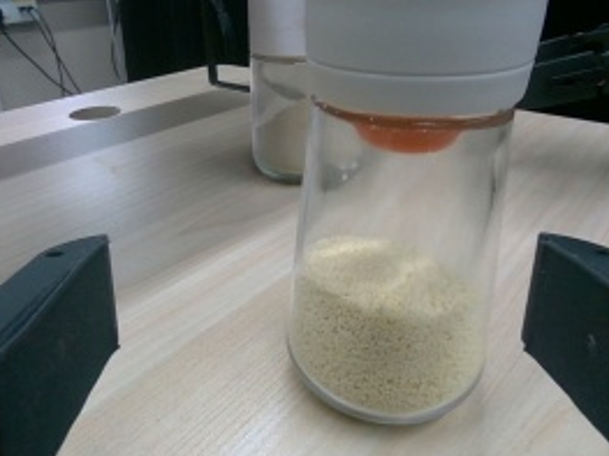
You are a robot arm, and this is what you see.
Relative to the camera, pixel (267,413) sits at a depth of 21.3 centimetres.
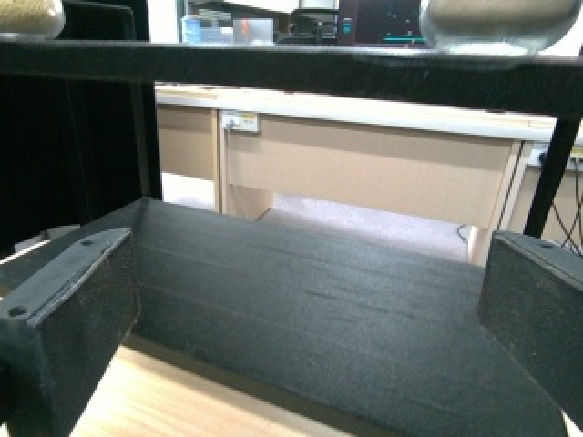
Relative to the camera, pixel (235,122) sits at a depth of 157.5 centimetres.
